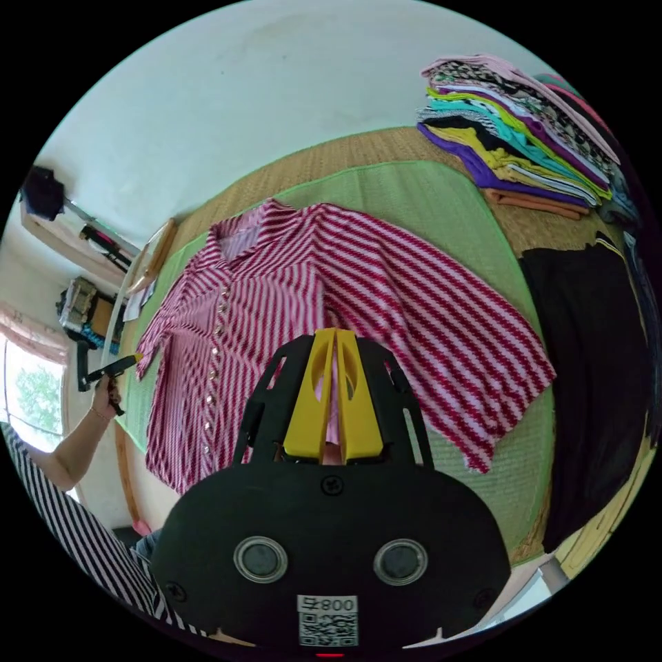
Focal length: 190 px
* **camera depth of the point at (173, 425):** 14.3 inches
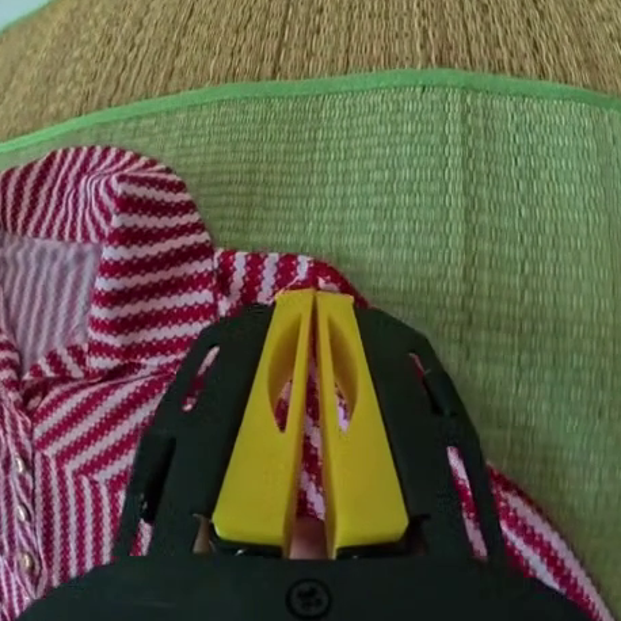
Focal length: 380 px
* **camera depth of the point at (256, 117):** 9.7 inches
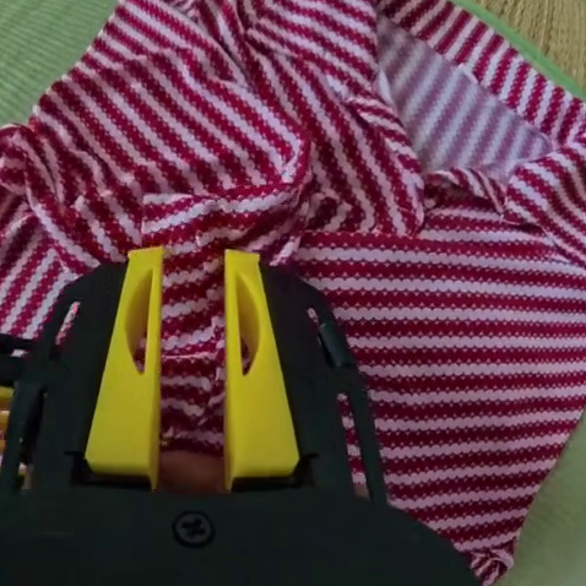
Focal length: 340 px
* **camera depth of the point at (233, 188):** 8.6 inches
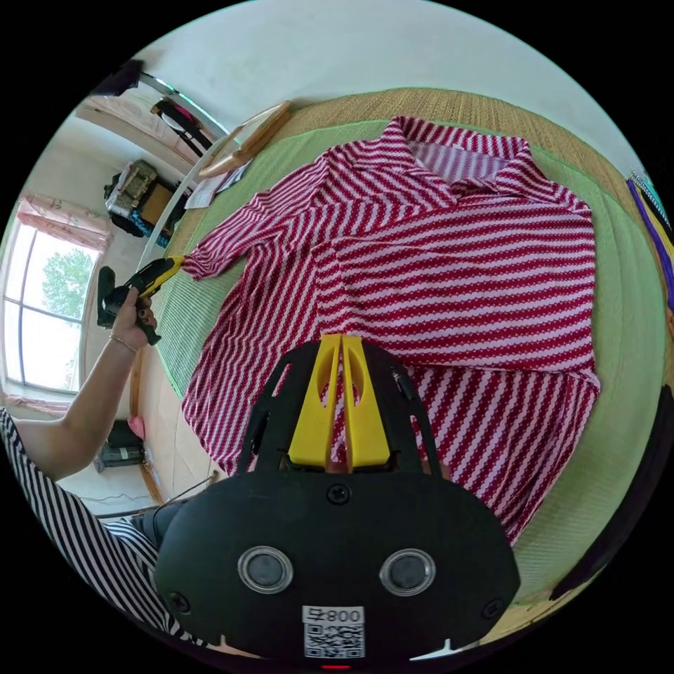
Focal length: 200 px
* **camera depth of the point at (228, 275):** 14.7 inches
